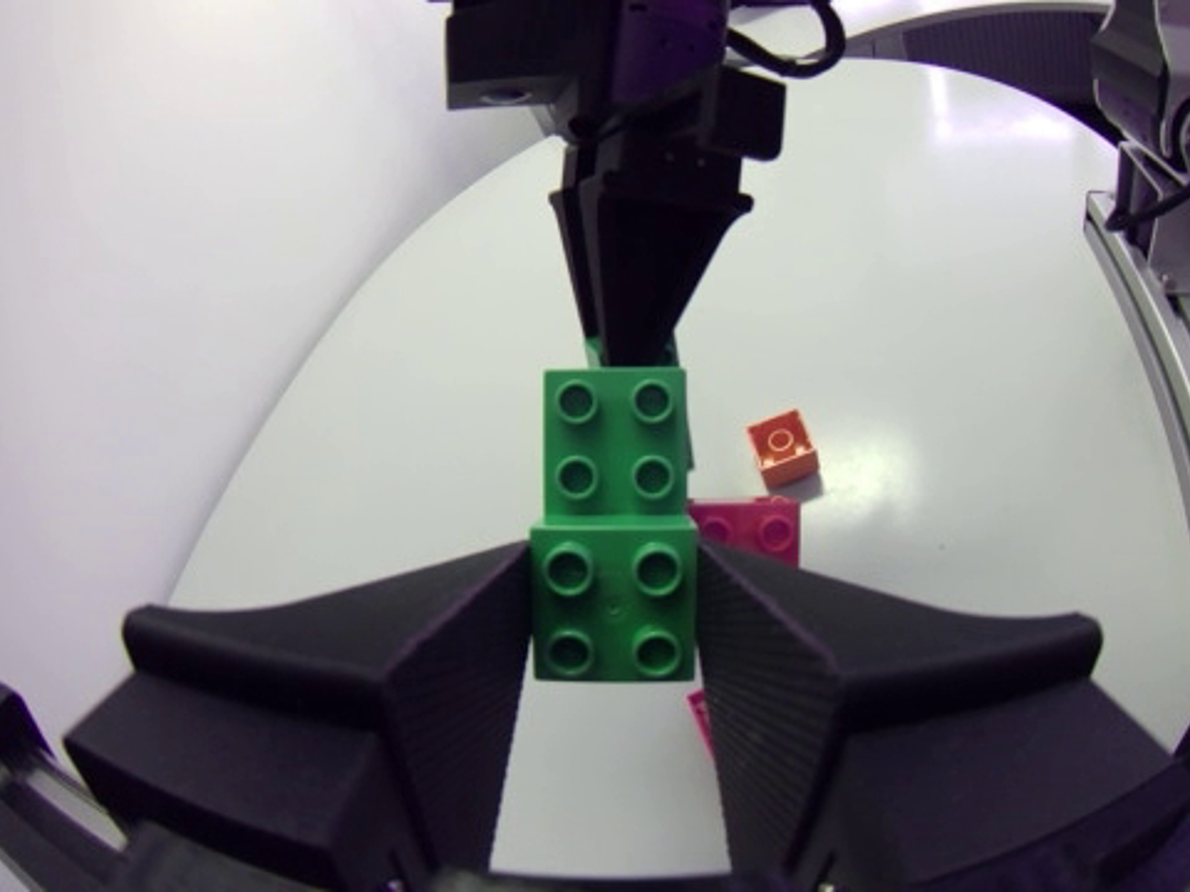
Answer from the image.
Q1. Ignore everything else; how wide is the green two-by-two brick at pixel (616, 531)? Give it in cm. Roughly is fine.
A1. I'd put it at 3 centimeters.

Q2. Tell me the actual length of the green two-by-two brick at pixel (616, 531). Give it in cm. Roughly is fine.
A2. It measures roughly 7 centimeters.

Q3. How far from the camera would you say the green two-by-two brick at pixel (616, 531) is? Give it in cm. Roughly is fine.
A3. Roughly 10 centimeters.

